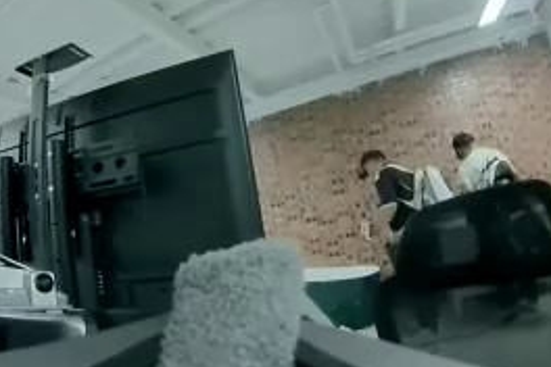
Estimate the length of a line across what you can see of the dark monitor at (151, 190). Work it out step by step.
Actual size ~ 52.1 cm
Endpoints: (51, 208), (251, 173)
Apparent size = sqrt((251 - 51)**2 + (208 - 173)**2) = 203 px
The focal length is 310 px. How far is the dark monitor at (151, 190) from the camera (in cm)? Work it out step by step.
Depth = focal length * actual size / apparent size = 310 * 52.1 / 203 = 79.6 cm
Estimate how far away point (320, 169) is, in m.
3.54
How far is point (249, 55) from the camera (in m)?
3.22
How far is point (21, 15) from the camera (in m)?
2.02
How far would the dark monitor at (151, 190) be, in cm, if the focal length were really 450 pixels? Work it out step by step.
Depth = focal length * actual size / apparent size = 450 * 52.1 / 203 = 115.5 cm
